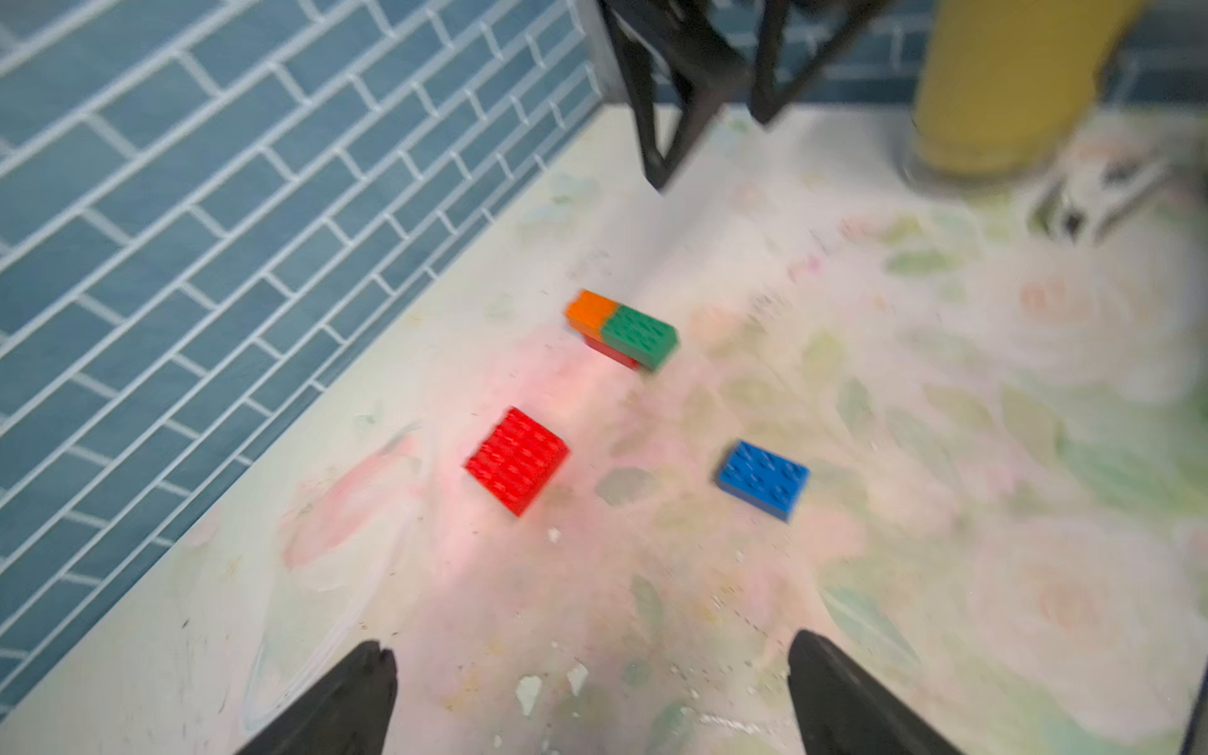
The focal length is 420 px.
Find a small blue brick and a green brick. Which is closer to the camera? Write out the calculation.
Small blue brick: at (761, 478), depth: about 27.2 cm
Green brick: at (635, 334), depth: about 34.7 cm
Depths: 27.2 < 34.7
Closer to the camera: small blue brick
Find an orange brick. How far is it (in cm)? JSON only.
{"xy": [589, 310], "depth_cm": 38.2}
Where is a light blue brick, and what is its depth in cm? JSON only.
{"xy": [173, 174], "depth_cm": 40.0}
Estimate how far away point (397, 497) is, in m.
0.401
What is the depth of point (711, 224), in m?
0.446
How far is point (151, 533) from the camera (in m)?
0.497
